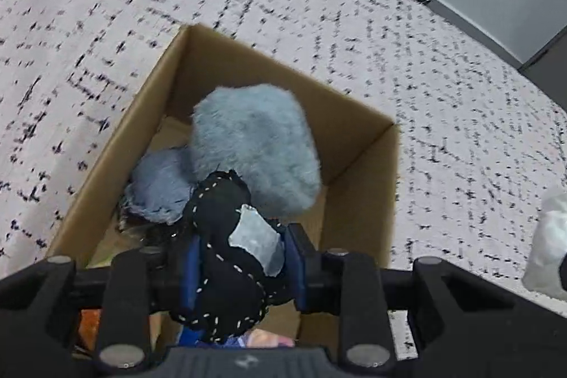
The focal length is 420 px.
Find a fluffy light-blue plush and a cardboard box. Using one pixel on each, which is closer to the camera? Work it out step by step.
Fluffy light-blue plush: pixel (252, 131), depth: about 22.6 cm
Cardboard box: pixel (356, 141), depth: about 28.2 cm
Compare the depths: 22.6 < 28.2
Closer: fluffy light-blue plush
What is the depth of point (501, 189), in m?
0.436
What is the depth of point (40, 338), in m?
0.059
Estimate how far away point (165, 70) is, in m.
0.235
